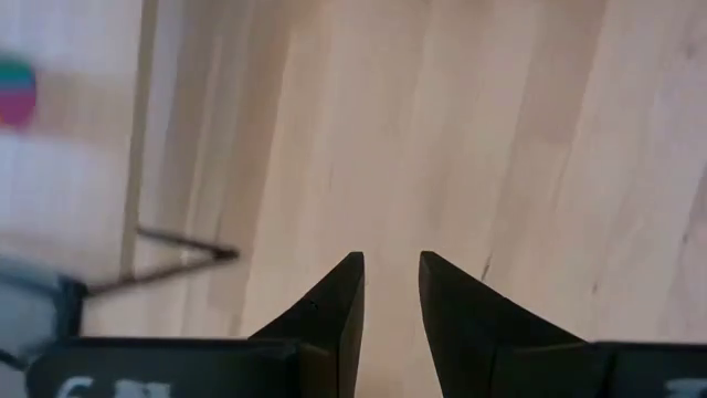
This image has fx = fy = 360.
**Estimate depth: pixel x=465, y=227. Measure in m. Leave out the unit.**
0.328

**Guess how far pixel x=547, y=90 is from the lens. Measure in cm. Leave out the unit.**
30.5

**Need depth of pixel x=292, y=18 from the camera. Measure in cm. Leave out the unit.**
37.0

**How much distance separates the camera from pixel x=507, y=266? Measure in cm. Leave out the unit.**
31.9

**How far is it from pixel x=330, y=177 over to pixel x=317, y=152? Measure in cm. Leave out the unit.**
3.0

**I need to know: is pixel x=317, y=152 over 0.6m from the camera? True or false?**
false

